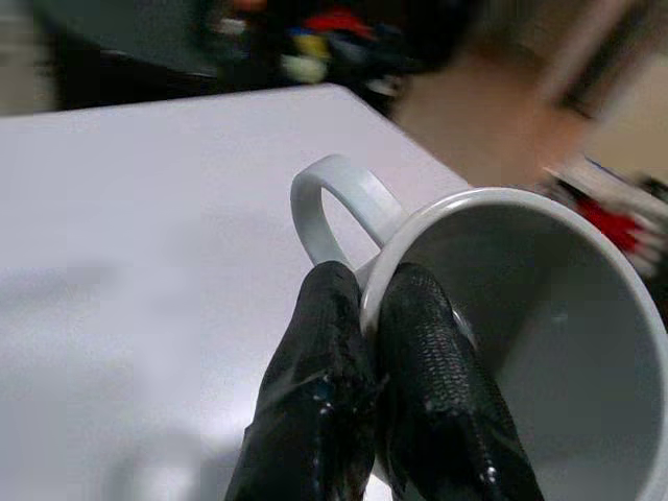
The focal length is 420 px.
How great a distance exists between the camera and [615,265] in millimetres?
103

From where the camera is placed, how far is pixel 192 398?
0.828ft

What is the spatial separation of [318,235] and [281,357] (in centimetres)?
7.0

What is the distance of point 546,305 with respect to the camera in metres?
0.121

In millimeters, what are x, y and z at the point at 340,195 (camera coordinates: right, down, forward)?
(1, -12, 103)

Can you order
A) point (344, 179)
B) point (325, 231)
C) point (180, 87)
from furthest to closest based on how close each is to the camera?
point (180, 87), point (325, 231), point (344, 179)

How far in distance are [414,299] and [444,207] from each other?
29 millimetres

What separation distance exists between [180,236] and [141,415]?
0.142m

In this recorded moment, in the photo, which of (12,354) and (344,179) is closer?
(344,179)

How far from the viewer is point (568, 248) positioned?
0.107 m

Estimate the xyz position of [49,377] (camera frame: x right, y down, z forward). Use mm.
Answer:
(-159, 73, 234)

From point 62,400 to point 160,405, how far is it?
5.0 centimetres

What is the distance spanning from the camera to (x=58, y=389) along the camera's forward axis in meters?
0.232

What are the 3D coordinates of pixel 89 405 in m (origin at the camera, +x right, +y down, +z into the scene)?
(-0.135, 0.088, 0.232)

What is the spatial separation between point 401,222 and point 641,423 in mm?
75

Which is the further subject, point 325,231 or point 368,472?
point 325,231

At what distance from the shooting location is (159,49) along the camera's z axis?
0.880 meters

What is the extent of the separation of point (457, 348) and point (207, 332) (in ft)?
0.820

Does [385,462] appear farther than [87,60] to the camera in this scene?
No

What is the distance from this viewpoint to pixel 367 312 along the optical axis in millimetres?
78

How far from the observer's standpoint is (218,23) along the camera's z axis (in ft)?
3.232

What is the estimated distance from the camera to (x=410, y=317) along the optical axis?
6.9 centimetres

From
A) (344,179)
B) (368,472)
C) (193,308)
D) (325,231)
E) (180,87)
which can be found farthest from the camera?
(180,87)
